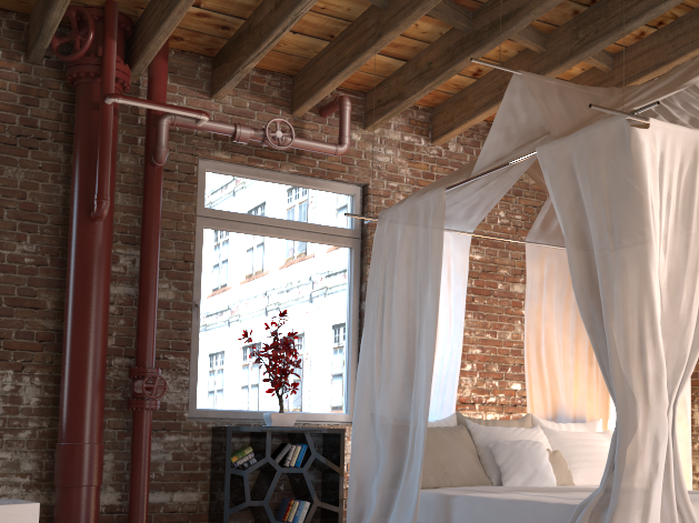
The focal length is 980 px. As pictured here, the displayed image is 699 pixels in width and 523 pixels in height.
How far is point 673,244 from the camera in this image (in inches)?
160

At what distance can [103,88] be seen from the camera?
622cm

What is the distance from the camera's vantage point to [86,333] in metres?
6.08

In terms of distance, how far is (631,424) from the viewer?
385 centimetres

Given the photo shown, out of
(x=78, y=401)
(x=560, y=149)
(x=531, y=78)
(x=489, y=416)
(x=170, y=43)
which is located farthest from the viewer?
(x=489, y=416)

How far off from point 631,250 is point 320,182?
373 centimetres

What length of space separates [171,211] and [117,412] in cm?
138

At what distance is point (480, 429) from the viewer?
5.85m

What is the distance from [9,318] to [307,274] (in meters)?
2.04

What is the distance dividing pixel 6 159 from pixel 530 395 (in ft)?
11.8

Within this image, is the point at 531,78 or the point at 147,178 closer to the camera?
the point at 531,78

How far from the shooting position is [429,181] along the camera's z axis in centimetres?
772

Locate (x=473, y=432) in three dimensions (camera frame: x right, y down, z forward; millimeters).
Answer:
(755, 1037, 5857)

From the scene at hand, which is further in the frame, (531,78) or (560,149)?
(531,78)

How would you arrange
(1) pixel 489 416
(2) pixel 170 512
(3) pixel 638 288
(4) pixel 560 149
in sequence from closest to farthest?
(3) pixel 638 288 < (4) pixel 560 149 < (2) pixel 170 512 < (1) pixel 489 416

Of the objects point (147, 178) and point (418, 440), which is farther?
point (147, 178)

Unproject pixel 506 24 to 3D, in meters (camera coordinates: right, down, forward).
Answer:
(0.93, -1.40, 5.93)

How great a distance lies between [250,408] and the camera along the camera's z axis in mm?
6879

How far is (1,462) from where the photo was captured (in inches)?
238

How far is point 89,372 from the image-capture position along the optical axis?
605cm

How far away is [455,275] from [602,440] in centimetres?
146

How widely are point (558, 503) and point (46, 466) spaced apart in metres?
3.39

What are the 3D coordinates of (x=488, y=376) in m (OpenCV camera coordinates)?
(1.10, 0.91, 7.69)
